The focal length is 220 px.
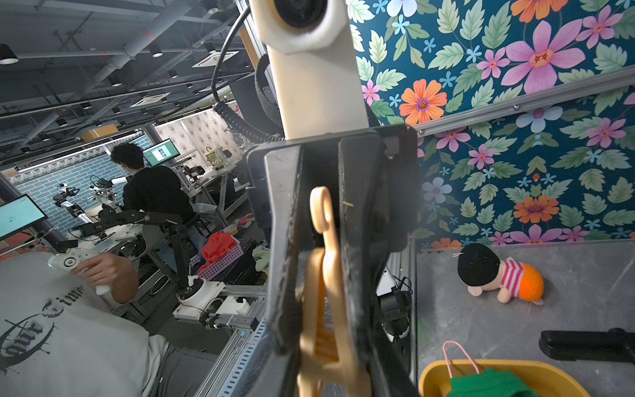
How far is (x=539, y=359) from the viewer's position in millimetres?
445

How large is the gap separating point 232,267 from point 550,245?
155.0 cm

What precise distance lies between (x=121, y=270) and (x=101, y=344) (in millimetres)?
215

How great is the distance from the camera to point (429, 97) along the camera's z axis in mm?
599

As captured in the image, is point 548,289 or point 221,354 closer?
point 548,289

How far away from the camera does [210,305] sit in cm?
90.8

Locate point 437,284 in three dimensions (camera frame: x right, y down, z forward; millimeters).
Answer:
(326, 252, 661)

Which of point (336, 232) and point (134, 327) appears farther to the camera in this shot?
point (134, 327)

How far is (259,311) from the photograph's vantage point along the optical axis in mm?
822

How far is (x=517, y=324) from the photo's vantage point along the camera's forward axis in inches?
19.97

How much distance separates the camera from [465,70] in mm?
548

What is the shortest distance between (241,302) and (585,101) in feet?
3.983

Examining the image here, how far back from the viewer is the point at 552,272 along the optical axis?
1.879ft

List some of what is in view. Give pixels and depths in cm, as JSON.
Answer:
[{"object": "peach clothespin", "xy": [322, 275], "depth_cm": 8.0}]

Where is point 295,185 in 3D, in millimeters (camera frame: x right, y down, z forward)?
(-14, -3, 97)

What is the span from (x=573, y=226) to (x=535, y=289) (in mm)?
304

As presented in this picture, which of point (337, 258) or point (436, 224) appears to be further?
point (436, 224)

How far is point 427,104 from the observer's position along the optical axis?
608mm
